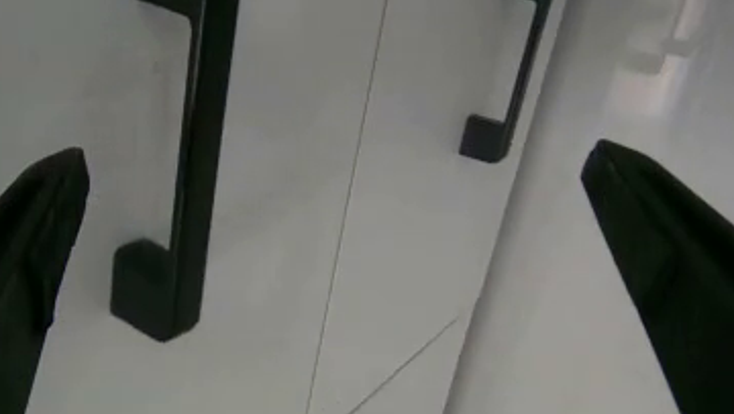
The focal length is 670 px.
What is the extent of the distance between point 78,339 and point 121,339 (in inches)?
0.52

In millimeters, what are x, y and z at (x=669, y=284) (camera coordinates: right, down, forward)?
(47, 12, 110)

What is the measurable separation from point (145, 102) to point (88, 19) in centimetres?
2.6

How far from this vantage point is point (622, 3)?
1.616 ft

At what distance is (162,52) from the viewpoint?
6.02 inches

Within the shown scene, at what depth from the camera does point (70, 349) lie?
16.9 centimetres

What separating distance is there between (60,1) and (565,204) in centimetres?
46.9

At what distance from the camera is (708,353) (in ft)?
0.329

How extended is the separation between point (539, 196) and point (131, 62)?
0.446 metres

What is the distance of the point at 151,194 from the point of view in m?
0.167

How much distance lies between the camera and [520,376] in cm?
59.3

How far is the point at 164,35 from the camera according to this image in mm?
152

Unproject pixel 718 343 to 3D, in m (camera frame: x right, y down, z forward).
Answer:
(0.048, 0.019, 0.097)

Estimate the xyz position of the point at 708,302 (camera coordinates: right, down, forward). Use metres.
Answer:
(0.048, 0.014, 0.099)

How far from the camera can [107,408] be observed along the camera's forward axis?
18.7 centimetres

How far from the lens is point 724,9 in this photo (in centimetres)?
46.2
